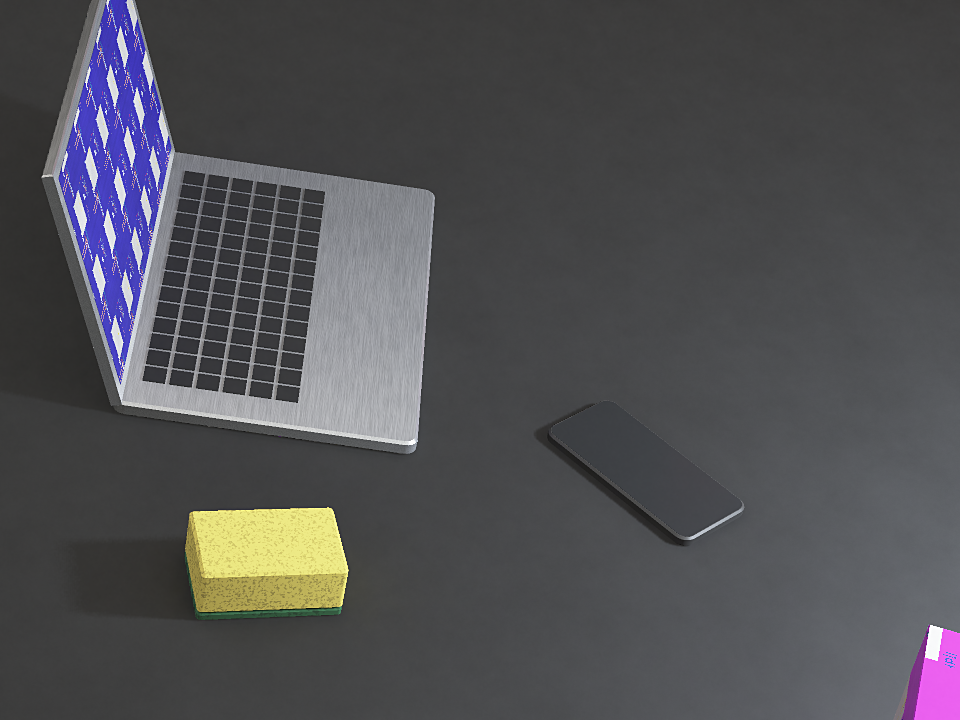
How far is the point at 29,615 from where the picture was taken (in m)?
1.687

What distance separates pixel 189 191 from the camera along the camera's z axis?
2.053 m

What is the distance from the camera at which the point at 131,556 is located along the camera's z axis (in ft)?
5.723

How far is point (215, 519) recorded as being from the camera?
5.661ft

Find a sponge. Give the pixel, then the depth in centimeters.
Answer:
(265,563), 170.1 centimeters

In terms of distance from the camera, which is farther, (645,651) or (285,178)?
(285,178)

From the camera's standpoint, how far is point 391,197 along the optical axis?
6.865ft

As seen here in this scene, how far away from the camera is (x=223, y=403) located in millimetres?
1863

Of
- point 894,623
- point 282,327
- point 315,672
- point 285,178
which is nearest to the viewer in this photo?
point 315,672

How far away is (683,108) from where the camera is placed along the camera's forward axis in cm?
228.9

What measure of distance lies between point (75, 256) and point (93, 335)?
0.067 meters

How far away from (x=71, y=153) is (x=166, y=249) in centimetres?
22.4

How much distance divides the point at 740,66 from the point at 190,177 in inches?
21.95

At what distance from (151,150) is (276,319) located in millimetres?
177

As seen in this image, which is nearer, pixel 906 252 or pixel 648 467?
pixel 648 467

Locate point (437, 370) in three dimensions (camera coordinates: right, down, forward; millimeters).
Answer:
(-31, 8, 1950)

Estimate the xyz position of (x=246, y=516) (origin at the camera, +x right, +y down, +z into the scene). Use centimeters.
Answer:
(-15.3, 10.3, 173.3)

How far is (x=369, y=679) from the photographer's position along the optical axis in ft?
5.551
